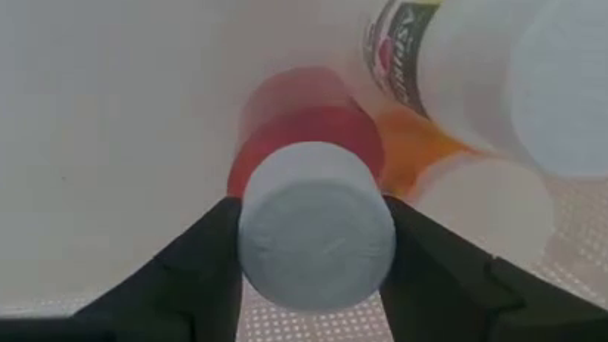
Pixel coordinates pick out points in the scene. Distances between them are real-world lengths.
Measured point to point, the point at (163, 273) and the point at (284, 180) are 2.7 centimeters apart.
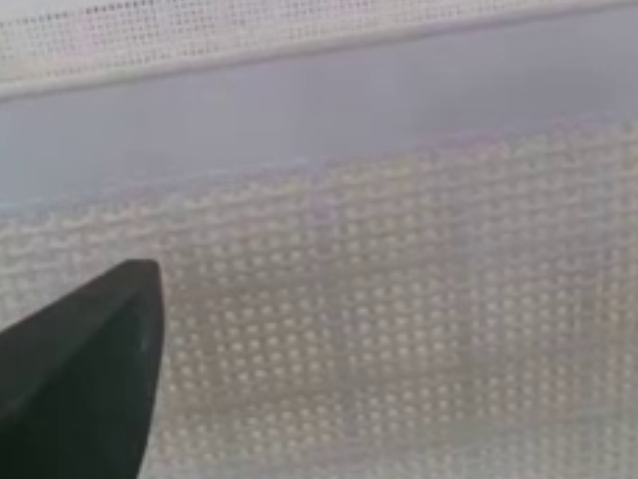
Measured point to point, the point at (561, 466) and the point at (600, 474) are 0.8 centimeters apart.
